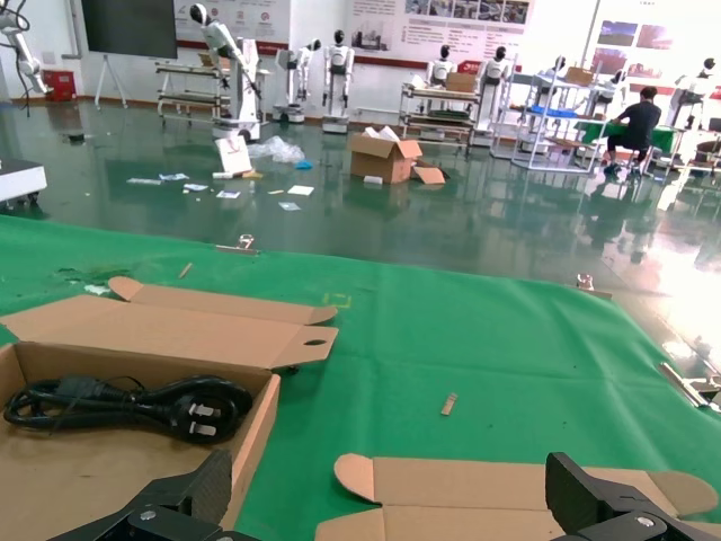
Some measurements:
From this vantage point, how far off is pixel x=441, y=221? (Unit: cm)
Close to 347.8 centimeters.
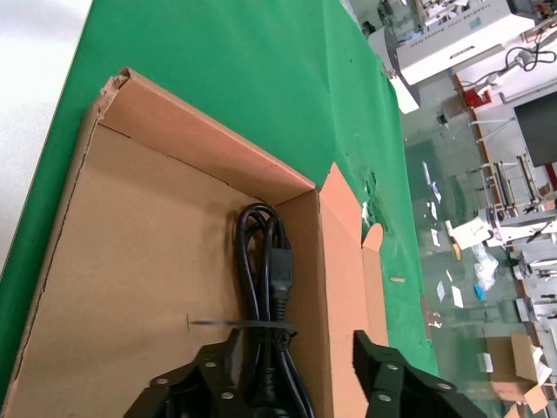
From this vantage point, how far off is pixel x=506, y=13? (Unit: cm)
Close to 240.4 centimeters.
